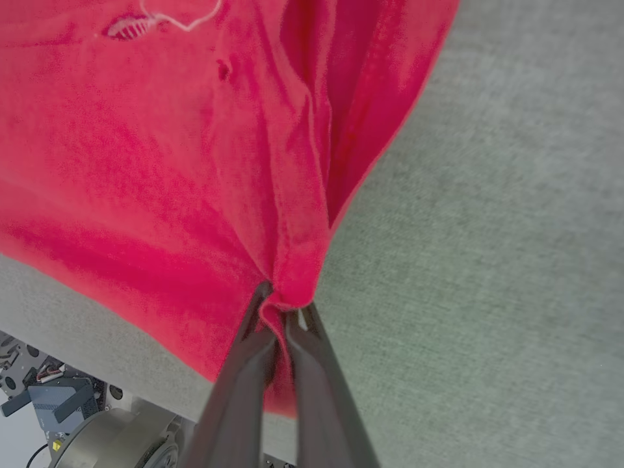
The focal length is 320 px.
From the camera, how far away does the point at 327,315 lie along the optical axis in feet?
0.405

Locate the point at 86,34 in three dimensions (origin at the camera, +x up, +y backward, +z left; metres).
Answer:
(0.069, -0.100, 0.077)

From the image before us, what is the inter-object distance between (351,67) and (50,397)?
20.13 inches

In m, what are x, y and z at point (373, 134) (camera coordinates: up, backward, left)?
(0.029, -0.096, -0.017)

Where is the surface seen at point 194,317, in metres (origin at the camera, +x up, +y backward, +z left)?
(-0.033, -0.123, 0.046)

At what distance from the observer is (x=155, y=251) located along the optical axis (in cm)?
12.1

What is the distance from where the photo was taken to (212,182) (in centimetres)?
10.8

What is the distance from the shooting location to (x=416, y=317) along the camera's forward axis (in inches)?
4.61

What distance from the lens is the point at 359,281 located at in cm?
11.7

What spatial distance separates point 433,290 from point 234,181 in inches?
2.94

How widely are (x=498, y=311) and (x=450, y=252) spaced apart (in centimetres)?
2.5

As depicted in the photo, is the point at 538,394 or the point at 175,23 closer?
the point at 175,23

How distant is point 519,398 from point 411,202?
0.261 feet

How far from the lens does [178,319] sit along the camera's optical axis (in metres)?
0.124

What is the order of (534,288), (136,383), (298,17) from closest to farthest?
(298,17) → (534,288) → (136,383)

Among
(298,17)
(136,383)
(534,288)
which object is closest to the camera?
(298,17)

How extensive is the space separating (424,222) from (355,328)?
46mm

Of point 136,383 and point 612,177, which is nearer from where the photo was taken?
point 612,177

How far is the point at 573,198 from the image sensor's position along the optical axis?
0.324ft

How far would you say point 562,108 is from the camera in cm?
9.4

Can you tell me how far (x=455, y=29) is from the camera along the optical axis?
92 millimetres

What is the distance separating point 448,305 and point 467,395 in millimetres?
37
